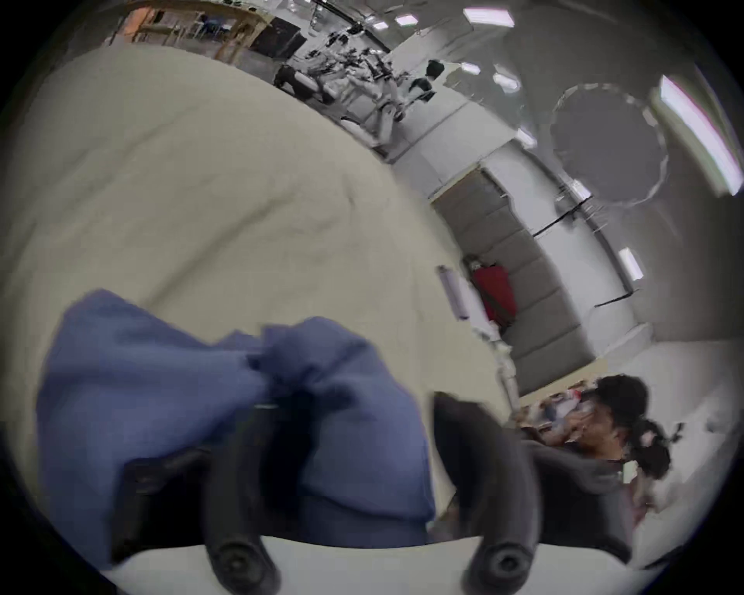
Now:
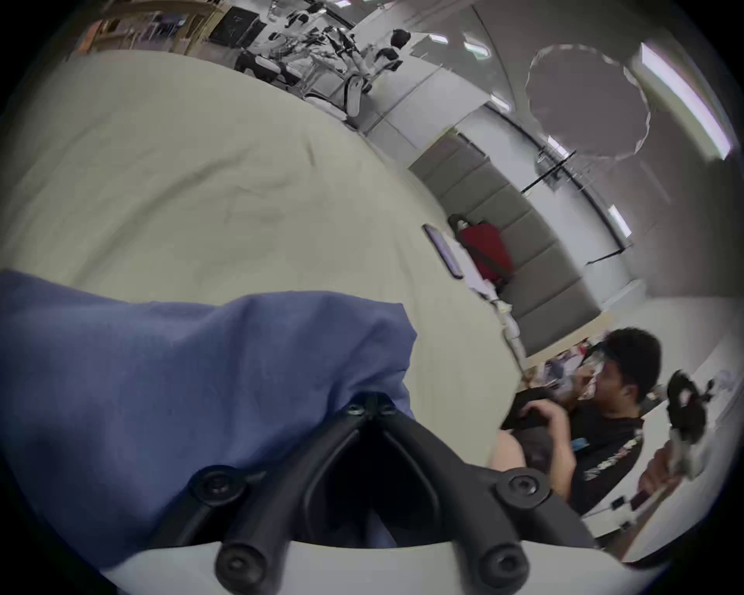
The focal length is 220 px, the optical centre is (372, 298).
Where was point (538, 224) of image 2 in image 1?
[547, 271]
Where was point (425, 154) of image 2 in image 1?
[450, 190]
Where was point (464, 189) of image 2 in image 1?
[481, 230]
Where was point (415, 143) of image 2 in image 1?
[441, 177]
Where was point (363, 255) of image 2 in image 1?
[387, 296]
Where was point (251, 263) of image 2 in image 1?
[306, 299]
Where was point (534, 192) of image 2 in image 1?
[548, 234]
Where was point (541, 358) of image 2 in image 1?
[535, 398]
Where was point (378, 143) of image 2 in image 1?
[406, 175]
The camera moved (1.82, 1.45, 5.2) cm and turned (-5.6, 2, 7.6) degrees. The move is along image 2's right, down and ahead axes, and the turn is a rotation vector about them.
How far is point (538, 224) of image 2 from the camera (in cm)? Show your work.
Same point in image 1: (547, 271)
Lens distortion: too large to triangulate
Estimated depth ≈ 66.2 cm
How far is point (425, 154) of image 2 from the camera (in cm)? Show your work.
Same point in image 1: (450, 190)
Lens distortion: too large to triangulate
Estimated depth ≈ 101.6 cm
